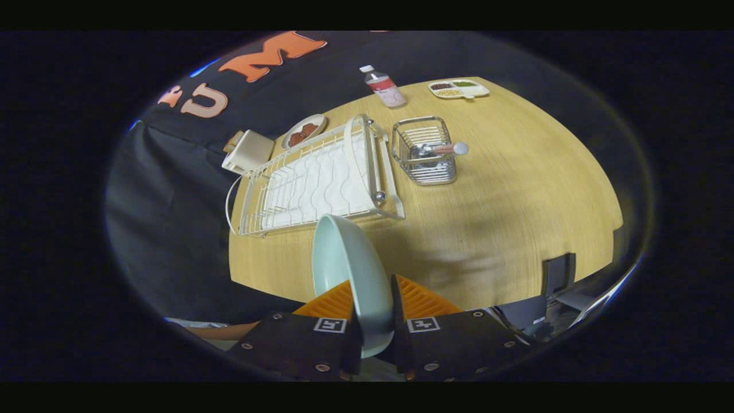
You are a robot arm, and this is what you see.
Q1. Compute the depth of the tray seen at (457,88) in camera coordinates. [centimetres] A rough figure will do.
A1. Looks like 34 centimetres.

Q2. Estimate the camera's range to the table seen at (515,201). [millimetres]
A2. The camera is 250 millimetres from the table seen at (515,201).

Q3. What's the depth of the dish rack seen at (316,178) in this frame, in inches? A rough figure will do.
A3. It's 18 inches away.

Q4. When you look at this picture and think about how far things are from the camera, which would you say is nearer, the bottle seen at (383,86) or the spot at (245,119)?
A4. I'd say the bottle seen at (383,86).

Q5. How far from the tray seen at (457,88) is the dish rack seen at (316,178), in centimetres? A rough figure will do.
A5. Close to 46 centimetres.

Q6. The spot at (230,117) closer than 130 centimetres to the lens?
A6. yes

